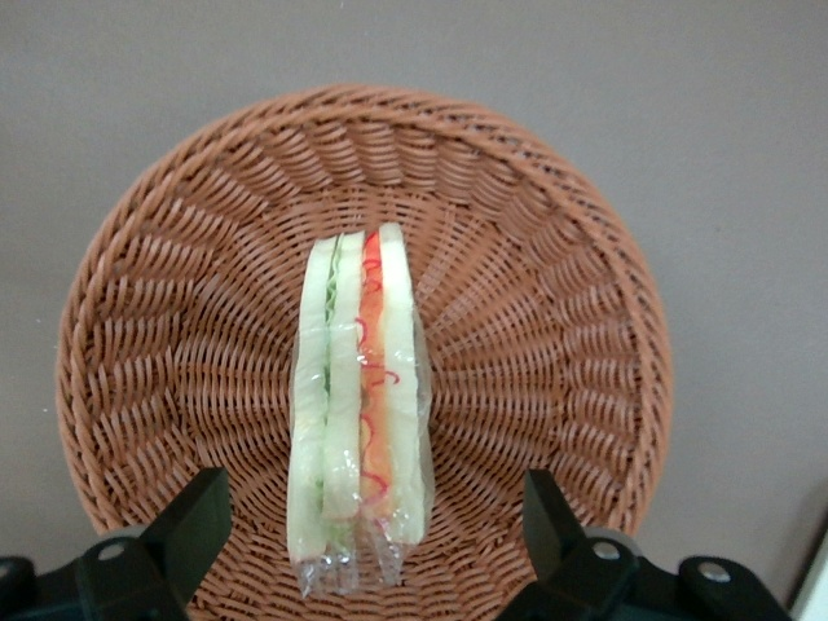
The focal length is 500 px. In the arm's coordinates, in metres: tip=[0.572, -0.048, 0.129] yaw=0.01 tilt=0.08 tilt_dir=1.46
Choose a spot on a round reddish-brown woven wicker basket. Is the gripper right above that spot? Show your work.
Round reddish-brown woven wicker basket: at (542, 312)
Spot straight below the gripper: (382, 461)
Offset right in the picture ≈ 0.083 m
Offset up in the picture ≈ 0.043 m
Picture right, in the arm's axes = (cos(yaw), sin(yaw)) = (cos(0.01), sin(0.01)) = (1.000, 0.010)
Picture up, in the arm's axes = (-sin(yaw), cos(yaw)) = (-0.010, 1.000)
Move = offset right × picture right + offset up × picture up = 0.083 × (1.000, 0.010) + 0.043 × (-0.010, 1.000) = (0.083, 0.044) m
New position = tip + move = (0.572, -0.048) + (0.083, 0.044) = (0.655, -0.004) m
Length of the move = √(0.083² + 0.044²) = 0.094 m
Lined up (within 0.02 m)? 0.094 ≥ 0.02, so no
